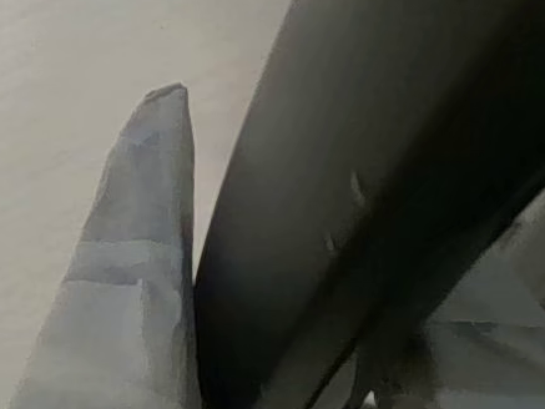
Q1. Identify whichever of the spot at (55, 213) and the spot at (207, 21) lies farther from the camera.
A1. spot at (207, 21)

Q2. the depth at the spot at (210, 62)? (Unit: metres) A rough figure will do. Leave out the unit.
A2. 0.41

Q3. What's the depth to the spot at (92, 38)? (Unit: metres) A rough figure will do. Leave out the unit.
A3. 0.40

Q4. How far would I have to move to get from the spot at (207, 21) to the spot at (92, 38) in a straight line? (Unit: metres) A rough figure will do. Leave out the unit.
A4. 0.06

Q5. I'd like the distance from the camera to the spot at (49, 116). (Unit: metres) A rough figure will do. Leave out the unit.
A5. 0.38

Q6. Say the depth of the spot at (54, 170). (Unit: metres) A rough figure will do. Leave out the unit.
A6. 0.36

